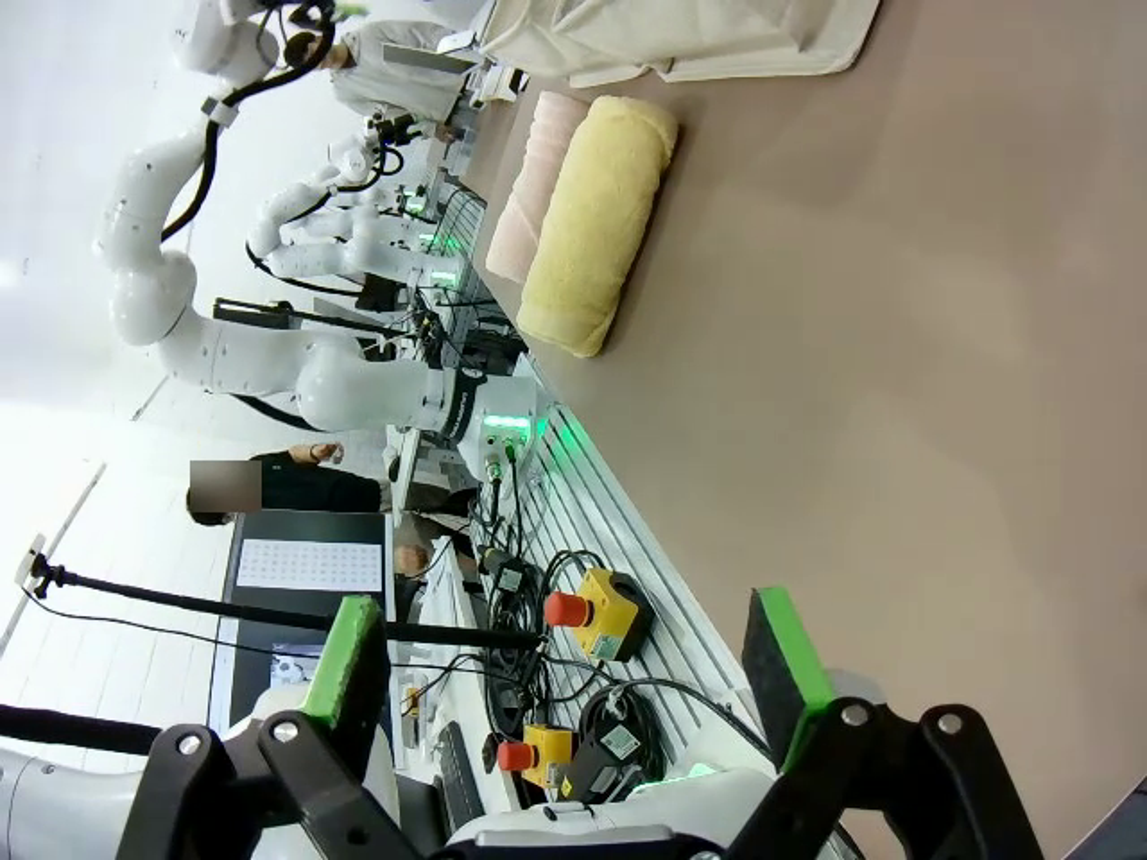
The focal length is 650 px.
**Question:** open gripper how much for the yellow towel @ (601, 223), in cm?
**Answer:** 8.2 centimeters

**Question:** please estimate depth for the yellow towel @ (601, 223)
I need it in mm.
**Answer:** 488 millimeters

